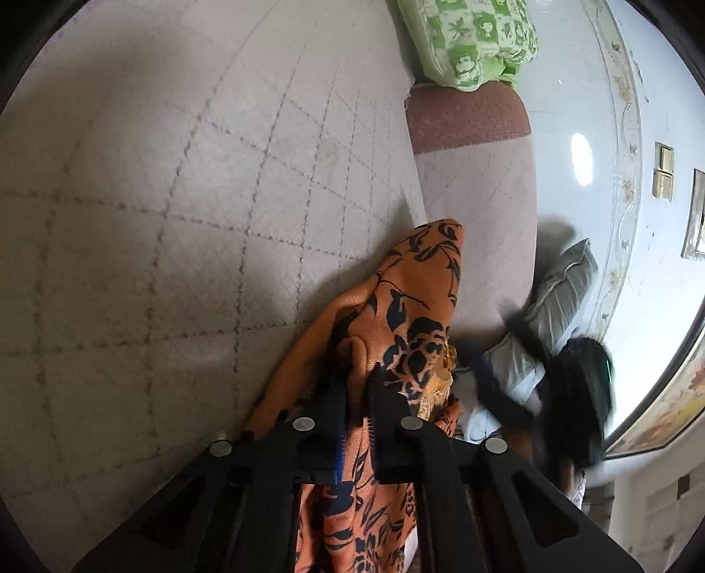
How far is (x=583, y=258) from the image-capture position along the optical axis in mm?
495

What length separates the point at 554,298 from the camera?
47.4 cm

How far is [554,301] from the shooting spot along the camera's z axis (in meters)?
0.471

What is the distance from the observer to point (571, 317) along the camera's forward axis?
0.441 m

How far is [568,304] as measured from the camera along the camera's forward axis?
0.453 m
